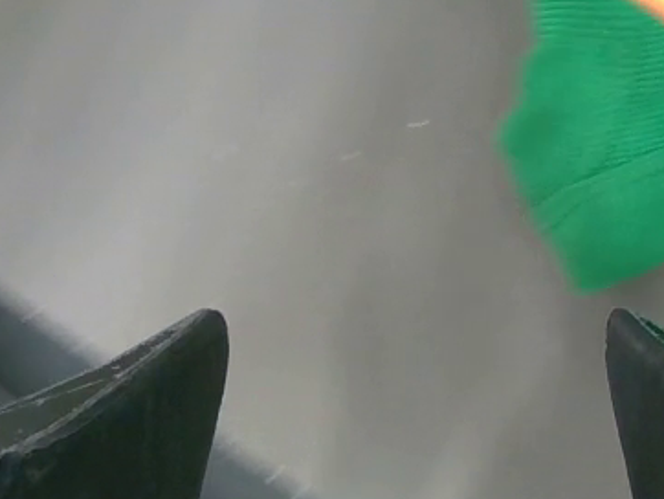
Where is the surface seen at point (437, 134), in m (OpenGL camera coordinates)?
(0.030, 0.032, -0.201)

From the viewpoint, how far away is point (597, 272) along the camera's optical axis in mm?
166

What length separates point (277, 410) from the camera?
0.212m

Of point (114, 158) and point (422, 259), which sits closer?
point (422, 259)

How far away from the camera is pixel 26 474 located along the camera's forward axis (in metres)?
0.080

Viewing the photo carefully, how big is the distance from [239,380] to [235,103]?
0.084 metres

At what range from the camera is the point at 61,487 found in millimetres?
87

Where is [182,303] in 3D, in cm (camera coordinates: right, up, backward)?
(-4.4, -1.6, -22.7)

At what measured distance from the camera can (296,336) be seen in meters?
0.212

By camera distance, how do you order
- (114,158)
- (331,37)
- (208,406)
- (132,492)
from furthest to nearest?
(114,158)
(331,37)
(208,406)
(132,492)

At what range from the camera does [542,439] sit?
18.2 cm

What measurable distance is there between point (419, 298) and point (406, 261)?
0.011 meters

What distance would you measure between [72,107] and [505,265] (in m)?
0.155

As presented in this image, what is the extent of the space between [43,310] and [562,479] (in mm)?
171

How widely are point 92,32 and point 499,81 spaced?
0.141 meters

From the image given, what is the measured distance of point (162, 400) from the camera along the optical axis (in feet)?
0.379

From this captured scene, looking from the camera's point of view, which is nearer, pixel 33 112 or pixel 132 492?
pixel 132 492

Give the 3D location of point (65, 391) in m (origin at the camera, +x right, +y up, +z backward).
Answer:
(-0.036, -0.019, -0.104)

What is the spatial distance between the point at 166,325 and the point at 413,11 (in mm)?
120

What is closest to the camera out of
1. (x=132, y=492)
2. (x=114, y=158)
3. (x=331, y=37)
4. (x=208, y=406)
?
(x=132, y=492)

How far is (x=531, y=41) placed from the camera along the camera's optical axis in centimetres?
19.3

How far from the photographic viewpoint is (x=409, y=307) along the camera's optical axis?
0.199 meters

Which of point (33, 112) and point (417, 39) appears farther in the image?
point (33, 112)
